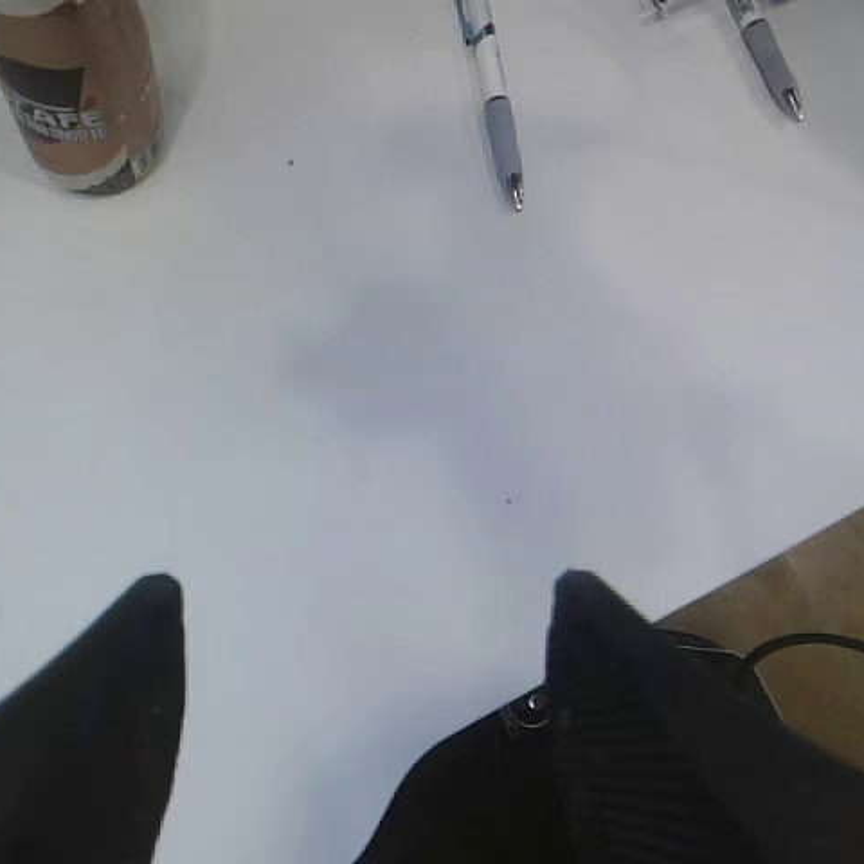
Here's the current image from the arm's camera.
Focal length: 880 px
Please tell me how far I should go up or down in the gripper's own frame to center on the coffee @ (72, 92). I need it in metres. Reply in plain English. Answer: For the arm to point straight at the coffee @ (72, 92), its up/down shift in the gripper frame is 0.062 m up.
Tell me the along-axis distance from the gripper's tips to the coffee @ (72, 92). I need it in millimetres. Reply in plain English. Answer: For the fingertips to be even with the coffee @ (72, 92), the arm must advance 231 mm.
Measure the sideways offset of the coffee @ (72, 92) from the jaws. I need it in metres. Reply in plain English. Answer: In the left-right direction, the coffee @ (72, 92) is displaced from the claw by 0.102 m left.
